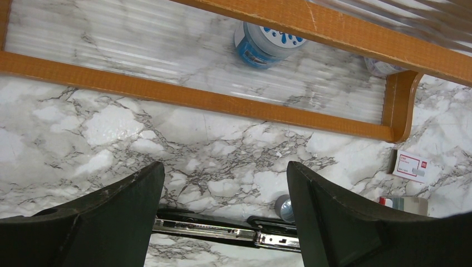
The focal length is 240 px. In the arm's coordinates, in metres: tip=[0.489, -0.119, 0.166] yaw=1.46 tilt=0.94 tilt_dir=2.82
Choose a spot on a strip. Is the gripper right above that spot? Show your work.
Strip: pixel (20, 65)
Going straight down, the gripper lands at: (197, 156)
Gap right in the image ~ -0.165 m
Gap up in the image ~ 0.087 m
Image right, in the arm's axes = (cos(yaw), sin(yaw)) = (cos(1.46), sin(1.46)) = (0.111, 0.994)
Image up, in the arm's axes = (-sin(yaw), cos(yaw)) = (-0.994, 0.111)
Move = gap right * image right + gap up * image up = -0.165 * (0.111, 0.994) + 0.087 * (-0.994, 0.111) = (-0.105, -0.154) m
Target = tip + move = (0.489, -0.119) + (-0.105, -0.154) = (0.384, -0.273) m
Length of the move = sqrt((-0.105)**2 + (-0.154)**2) = 0.186 m
Lined up (within 0.02 m)? 0.186 >= 0.02, so no
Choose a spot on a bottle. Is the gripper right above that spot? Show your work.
Bottle: pixel (264, 44)
Going straight down, the gripper lands at: (197, 156)
Gap right in the image ~ 0.052 m
Gap up in the image ~ 0.107 m
Image right, in the arm's axes = (cos(yaw), sin(yaw)) = (cos(1.46), sin(1.46)) = (0.111, 0.994)
Image up, in the arm's axes = (-sin(yaw), cos(yaw)) = (-0.994, 0.111)
Move = gap right * image right + gap up * image up = 0.052 * (0.111, 0.994) + 0.107 * (-0.994, 0.111) = (-0.101, 0.064) m
Target = tip + move = (0.489, -0.119) + (-0.101, 0.064) = (0.388, -0.055) m
Length of the move = sqrt((-0.101)**2 + 0.064**2) = 0.120 m
Lined up (within 0.02 m)? 0.120 >= 0.02, so no
